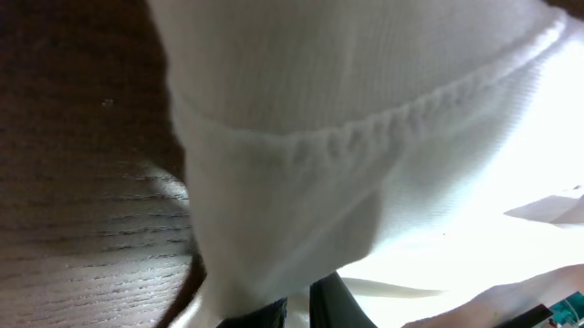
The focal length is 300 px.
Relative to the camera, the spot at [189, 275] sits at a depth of 8.4 cm.
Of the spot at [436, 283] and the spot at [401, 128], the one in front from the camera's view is the spot at [401, 128].
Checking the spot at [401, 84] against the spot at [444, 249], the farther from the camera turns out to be the spot at [444, 249].
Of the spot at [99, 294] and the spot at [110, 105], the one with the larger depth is the spot at [99, 294].
